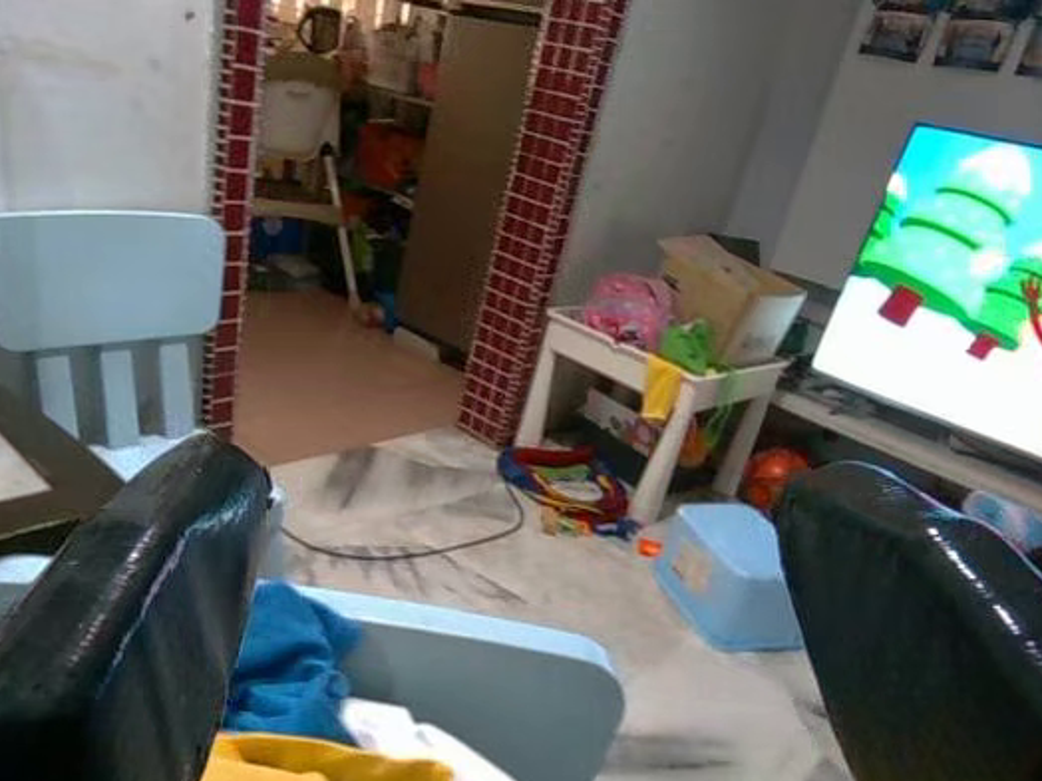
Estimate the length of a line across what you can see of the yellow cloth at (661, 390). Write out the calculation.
Physical span ≈ 14.4 cm
Edges: (657, 423), (665, 360)
Span in pixels = √((665 - 657)² + (423 - 360)²) = 64 px
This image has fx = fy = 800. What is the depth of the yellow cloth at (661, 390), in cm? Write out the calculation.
Depth = focal length × physical span / span in pixels = 800 × 14.4 / 64 = 180.0 cm
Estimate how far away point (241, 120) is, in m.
1.23
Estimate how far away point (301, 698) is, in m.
0.36
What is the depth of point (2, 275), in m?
1.06
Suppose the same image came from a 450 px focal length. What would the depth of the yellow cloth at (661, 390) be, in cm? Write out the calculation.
Depth = focal length × physical span / span in pixels = 450 × 14.4 / 64 = 101.2 cm
